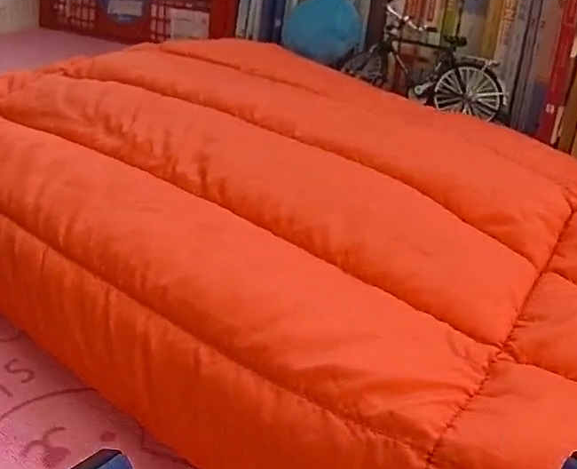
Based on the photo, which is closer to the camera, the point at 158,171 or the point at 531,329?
the point at 531,329

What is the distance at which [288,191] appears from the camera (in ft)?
0.85

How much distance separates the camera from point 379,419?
179mm

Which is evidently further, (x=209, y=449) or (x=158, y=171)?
(x=158, y=171)

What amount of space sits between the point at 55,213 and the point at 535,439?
195mm

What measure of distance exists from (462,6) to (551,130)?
0.16 m

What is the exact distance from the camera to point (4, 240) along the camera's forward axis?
258 mm

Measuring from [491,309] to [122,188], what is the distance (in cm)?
15.1

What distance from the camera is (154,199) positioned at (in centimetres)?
25.8

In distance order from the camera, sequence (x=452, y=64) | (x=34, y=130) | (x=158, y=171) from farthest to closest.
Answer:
(x=452, y=64), (x=34, y=130), (x=158, y=171)

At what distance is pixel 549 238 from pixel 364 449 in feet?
0.44

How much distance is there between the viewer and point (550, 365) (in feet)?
0.67

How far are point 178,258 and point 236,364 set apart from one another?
0.153 ft

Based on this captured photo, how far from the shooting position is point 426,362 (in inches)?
7.70

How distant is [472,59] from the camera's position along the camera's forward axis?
0.60 m

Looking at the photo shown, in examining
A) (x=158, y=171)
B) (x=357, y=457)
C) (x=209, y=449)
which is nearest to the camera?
(x=357, y=457)

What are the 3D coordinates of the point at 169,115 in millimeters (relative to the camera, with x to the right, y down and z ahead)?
(-58, -58, 314)

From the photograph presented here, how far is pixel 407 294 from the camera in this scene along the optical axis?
8.82 inches

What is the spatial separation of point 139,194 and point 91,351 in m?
0.07

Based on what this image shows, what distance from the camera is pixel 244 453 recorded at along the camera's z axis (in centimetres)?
19.1

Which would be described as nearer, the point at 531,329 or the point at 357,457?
the point at 357,457

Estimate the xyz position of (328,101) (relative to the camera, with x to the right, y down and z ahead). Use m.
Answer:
(0.019, -0.067, 0.331)

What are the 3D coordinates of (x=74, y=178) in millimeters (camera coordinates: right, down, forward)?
(-92, -25, 273)
